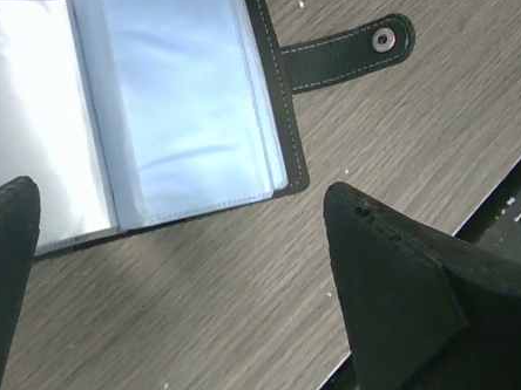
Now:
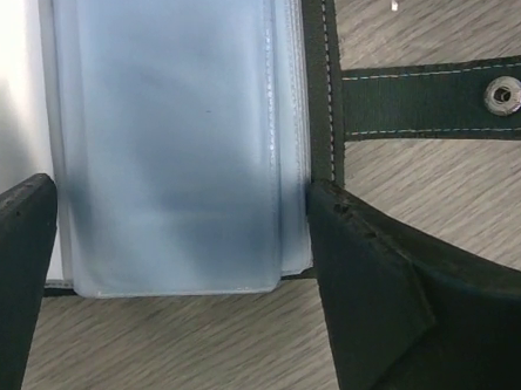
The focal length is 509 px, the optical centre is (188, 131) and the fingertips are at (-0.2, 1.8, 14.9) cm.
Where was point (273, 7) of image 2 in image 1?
[234, 3]
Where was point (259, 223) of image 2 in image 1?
[251, 154]
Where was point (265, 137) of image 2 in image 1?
[246, 93]
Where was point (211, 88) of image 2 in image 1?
[204, 65]
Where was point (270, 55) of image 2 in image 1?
[238, 36]
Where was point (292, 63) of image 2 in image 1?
[250, 42]
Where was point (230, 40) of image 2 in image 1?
[211, 29]
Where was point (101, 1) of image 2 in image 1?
[119, 8]
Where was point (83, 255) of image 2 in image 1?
[128, 199]
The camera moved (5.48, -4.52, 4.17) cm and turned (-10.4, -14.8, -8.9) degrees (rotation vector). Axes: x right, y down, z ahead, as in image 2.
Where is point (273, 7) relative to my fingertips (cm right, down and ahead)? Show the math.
In image 1: (234, 3)
Lens distortion: small
Without the rotation = (234, 3) rotated by (10.4, 14.8, 8.9) degrees = (411, -93)
Shift in x = 411 − 273 = 138 px
Pixels from centre = 411 − 188 = 223 px
Depth = (focal length × move right − pixels from centre × move ahead) ÷ shift = (509 × 5.48 − 223 × 4.17) ÷ 138 = (2789.32 − 929.91) ÷ 138 = 1859.41 ÷ 138 = 13.5 cm
Right of the camera = (x − centre x) × depth ÷ focal length = (273 − 188) × 13.5 ÷ 509 = 2.3 cm
Down from the camera = (y − centre y) × depth ÷ focal length = (7 − 131) × 13.5 ÷ 509 = -3.3 cm
From the fingertips = (right, down, depth) − fingertips = (2.3, -3.3, 13.5) − (-0.2, 1.8, 14.9) = (2.5, -5.1, -1.4) cm
If I closed now, would that point be between the fingertips? no
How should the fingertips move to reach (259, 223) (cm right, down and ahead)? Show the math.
In image 1: (251, 154)
Lens distortion: small
Without the rotation = (251, 154) rotated by (10.4, 14.8, 8.9) degrees = (396, 80)
Shift in y = 80 − 223 = -143 px
Pixels from centre = 80 − 131 = -51 px
Depth = (focal length × move down − pixels from centre × move ahead) ÷ shift = (509 × (-4.52) − (-51) × 4.17) ÷ (-143) = (-2300.68 − (-212.67)) ÷ (-143) = -2088.01 ÷ (-143) = 14.6 cm
Right of the camera = (x − centre x) × depth ÷ focal length = (259 − 188) × 14.6 ÷ 509 = 2.0 cm
Down from the camera = (y − centre y) × depth ÷ focal length = (223 − 131) × 14.6 ÷ 509 = 2.6 cm
From the fingertips = (right, down, depth) − fingertips = (2.0, 2.6, 14.6) − (-0.2, 1.8, 14.9) = (2.2, 0.8, -0.3) cm
If I closed now, would that point be between the fingertips? maybe
